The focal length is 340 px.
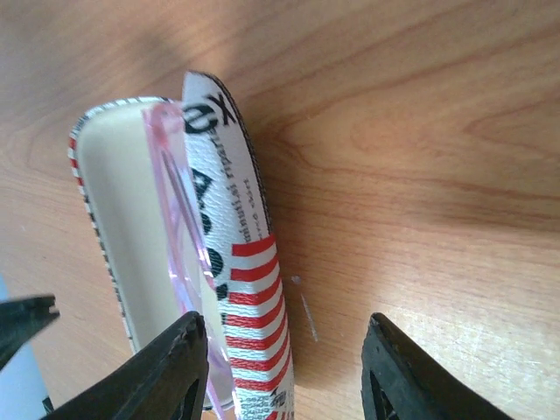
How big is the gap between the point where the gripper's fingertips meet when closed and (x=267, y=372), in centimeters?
2.6

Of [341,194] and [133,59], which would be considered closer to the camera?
[341,194]

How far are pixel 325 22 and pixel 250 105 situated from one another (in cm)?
4.3

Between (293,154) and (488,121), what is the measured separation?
0.216 feet

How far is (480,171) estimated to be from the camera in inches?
3.77

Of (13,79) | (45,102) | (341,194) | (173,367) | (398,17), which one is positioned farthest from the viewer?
(13,79)

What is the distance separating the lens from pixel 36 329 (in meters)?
0.162

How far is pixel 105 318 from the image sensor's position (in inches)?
12.58

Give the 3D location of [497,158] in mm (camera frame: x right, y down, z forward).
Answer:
(59, -14, 92)

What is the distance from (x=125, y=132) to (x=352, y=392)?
6.00 inches

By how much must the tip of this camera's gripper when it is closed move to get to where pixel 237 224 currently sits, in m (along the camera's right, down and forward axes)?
(-0.013, -0.028, 0.002)

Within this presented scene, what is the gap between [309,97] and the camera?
0.397 feet

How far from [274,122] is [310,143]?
0.059 feet

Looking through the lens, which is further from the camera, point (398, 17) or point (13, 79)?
point (13, 79)

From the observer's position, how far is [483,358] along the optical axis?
4.42 inches

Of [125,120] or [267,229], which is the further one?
[125,120]

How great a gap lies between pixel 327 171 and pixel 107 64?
147 mm

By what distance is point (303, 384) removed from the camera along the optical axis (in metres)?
0.173

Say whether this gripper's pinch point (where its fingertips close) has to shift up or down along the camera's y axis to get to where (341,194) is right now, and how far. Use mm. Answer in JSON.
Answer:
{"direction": "up", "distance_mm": 38}

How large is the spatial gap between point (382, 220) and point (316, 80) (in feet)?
0.176

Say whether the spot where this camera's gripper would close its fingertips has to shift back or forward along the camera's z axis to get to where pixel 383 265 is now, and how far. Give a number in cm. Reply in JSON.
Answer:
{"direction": "forward", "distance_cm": 2.8}

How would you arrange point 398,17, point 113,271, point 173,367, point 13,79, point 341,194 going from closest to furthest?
1. point 173,367
2. point 398,17
3. point 341,194
4. point 113,271
5. point 13,79

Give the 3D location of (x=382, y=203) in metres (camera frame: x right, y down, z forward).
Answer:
(0.035, -0.002, 0.117)

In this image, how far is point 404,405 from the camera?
0.066 metres

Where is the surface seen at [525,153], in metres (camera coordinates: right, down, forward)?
(0.064, -0.014, 0.088)

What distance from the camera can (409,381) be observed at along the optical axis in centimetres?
6.3

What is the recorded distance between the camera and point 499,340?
0.107 metres
